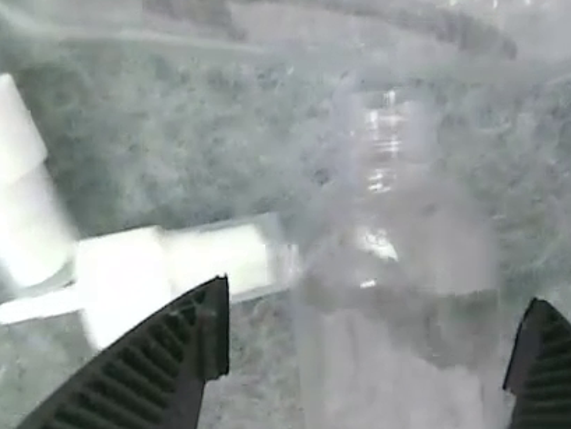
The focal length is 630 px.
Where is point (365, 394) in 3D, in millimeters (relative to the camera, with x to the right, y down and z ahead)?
(20, 46, 161)

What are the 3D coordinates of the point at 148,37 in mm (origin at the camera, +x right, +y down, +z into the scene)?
(-28, -37, 130)

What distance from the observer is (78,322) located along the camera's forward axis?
149mm

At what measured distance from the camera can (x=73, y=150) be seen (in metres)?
0.136

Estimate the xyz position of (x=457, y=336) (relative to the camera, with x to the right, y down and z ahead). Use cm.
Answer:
(4.3, 3.0, 15.7)

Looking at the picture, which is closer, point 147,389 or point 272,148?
point 147,389

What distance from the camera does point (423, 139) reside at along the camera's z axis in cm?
14.1

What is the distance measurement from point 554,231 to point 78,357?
0.386 ft

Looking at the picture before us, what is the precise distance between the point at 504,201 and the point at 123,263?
0.087 m

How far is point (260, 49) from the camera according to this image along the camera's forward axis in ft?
0.434

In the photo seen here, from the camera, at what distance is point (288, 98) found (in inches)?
5.35

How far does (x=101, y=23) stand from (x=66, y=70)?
0.49 inches

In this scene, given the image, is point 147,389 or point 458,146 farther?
point 458,146

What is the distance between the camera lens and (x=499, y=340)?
0.520 ft

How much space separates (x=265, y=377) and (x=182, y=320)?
49mm

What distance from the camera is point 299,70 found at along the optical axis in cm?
13.4

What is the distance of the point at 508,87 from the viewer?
0.139m

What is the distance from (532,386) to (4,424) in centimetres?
12.3

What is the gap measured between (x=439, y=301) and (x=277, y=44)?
7.3 cm

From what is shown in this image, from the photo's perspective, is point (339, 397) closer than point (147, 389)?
No

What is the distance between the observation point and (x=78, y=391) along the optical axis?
9.7 centimetres
